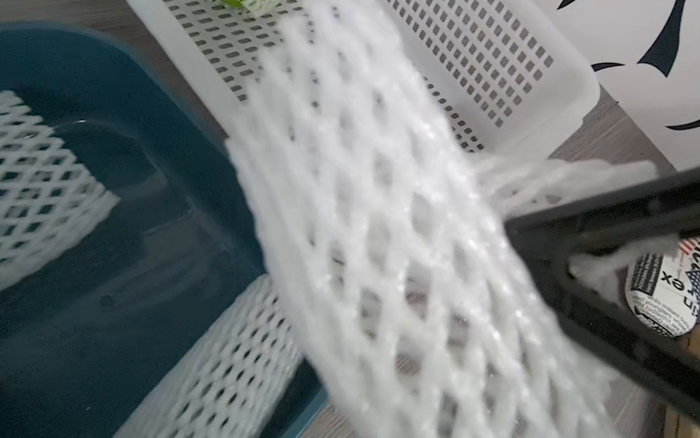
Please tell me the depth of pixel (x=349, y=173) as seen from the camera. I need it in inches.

About 3 inches from the camera.

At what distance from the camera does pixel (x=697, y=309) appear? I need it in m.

The depth is 0.29 metres.

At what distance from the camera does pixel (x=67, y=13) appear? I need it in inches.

It's about 13 inches away.

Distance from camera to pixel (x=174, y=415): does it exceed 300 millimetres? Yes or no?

no

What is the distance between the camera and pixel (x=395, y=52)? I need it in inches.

3 inches or so.

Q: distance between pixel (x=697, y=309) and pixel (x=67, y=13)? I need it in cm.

Straight line: 56 centimetres.

